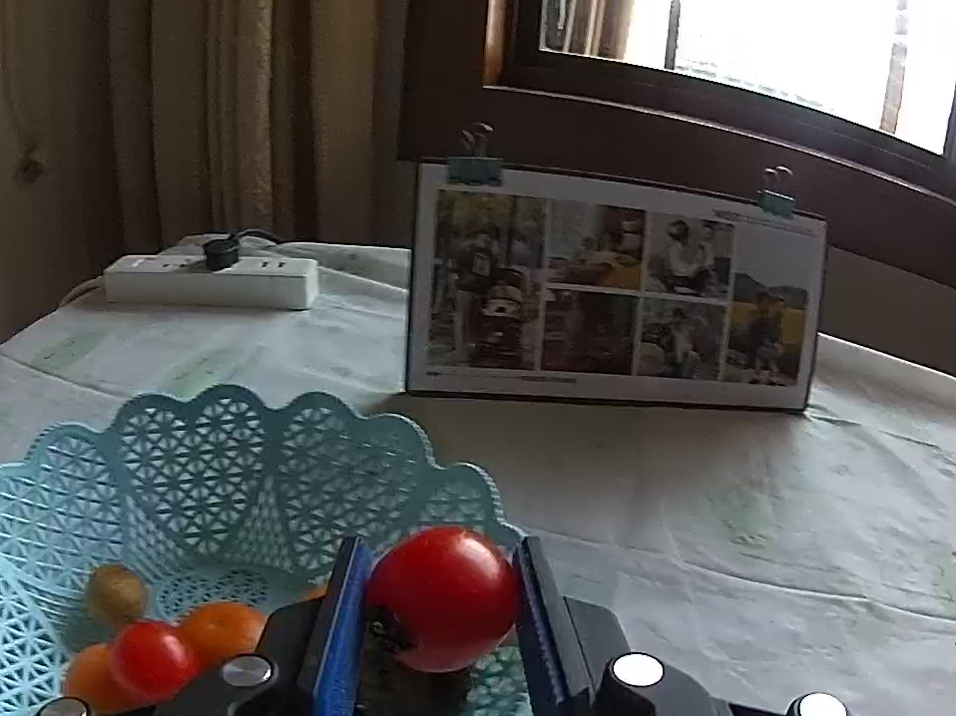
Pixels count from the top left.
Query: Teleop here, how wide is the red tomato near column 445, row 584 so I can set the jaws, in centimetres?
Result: Around 2.3 centimetres across.
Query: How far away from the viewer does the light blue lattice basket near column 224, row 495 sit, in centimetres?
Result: Estimated at 25.9 centimetres.
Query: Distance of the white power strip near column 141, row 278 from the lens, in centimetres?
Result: It's roughly 46.4 centimetres from the lens.
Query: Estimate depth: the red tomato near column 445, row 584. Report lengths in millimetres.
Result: The camera is 106 millimetres from the red tomato near column 445, row 584.
